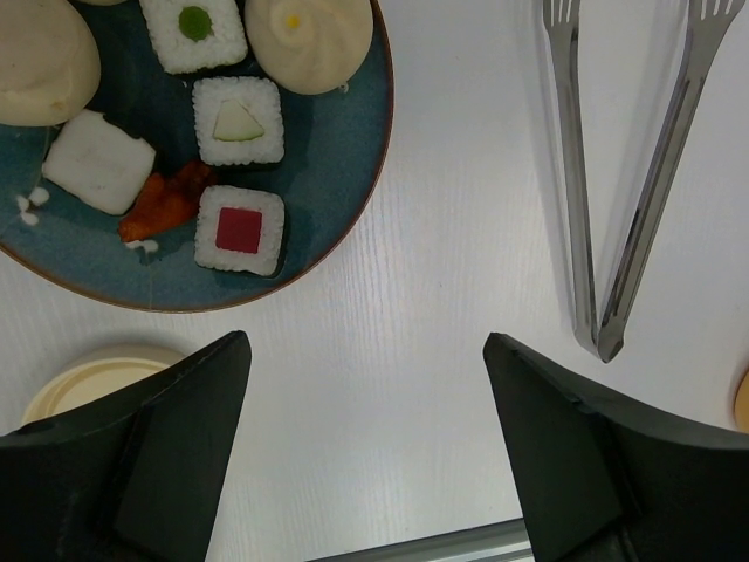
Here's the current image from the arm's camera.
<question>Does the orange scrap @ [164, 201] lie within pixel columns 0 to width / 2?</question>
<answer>Yes.</answer>
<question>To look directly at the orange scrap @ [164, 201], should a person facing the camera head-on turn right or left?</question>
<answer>Right.</answer>
